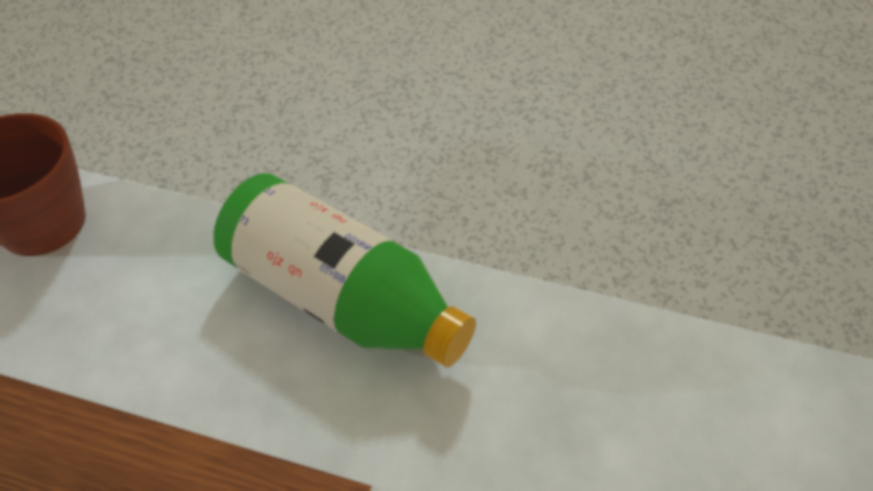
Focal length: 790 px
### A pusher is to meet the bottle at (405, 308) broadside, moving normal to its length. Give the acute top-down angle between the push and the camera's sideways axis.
About 52 deg

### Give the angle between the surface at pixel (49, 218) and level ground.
About 79 deg

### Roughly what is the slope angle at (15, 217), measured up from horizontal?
About 81 deg

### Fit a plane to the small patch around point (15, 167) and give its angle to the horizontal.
About 78 deg

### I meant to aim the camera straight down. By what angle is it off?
About 39 deg

